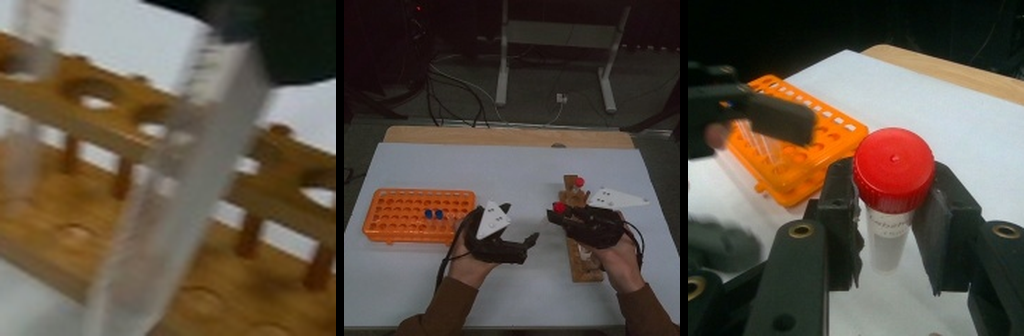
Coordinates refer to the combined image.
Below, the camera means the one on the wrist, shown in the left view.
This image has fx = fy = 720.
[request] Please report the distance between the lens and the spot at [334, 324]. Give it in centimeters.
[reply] 28.4 cm or so.
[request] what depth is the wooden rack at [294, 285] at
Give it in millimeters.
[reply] Around 299 mm.
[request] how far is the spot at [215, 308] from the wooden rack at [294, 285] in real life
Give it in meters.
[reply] Best guess: 0.037 m.
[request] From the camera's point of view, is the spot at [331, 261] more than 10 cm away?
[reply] Yes.
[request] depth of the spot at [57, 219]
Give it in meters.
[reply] It's about 0.309 m away.
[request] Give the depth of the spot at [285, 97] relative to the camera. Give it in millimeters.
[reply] Its depth is about 452 mm.
